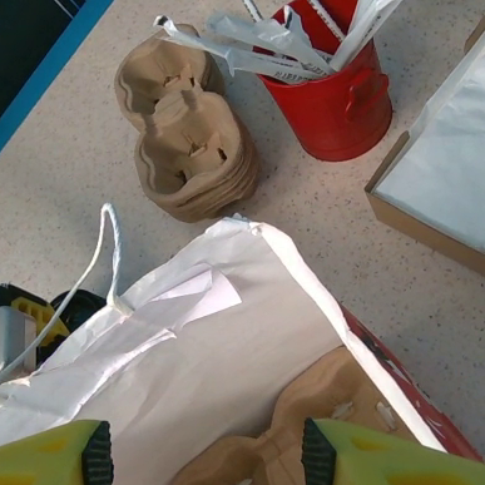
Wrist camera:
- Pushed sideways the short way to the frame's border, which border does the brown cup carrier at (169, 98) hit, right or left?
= left
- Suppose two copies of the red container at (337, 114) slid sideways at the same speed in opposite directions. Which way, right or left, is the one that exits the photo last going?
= left
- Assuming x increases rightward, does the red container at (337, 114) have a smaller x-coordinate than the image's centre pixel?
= no
